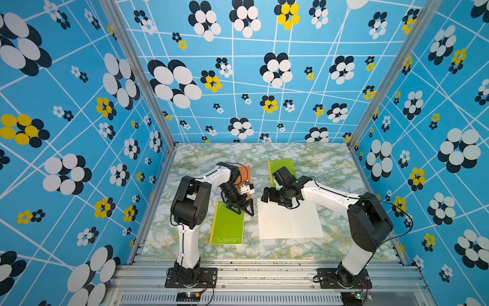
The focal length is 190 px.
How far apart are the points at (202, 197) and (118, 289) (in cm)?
58.3
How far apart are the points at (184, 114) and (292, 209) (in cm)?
80.4
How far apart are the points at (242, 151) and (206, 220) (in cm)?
48.3
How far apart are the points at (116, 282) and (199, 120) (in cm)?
86.1
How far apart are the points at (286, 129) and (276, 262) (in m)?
0.75
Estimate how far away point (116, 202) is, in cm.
77.1
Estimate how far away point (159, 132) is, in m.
1.12
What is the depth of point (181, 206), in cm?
54.4
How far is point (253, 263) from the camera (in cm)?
81.6
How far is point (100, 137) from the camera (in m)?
0.69
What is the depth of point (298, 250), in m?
0.83
